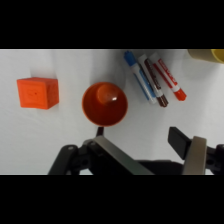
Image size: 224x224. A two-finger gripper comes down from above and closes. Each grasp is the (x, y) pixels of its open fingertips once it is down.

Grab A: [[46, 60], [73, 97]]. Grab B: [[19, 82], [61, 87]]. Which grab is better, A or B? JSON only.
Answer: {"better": "B", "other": "slips"}

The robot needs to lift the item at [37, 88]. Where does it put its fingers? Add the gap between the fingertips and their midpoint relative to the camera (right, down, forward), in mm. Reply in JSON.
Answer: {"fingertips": [[27, 73], [54, 109]], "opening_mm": 89, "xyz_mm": [-153, -46, 263]}

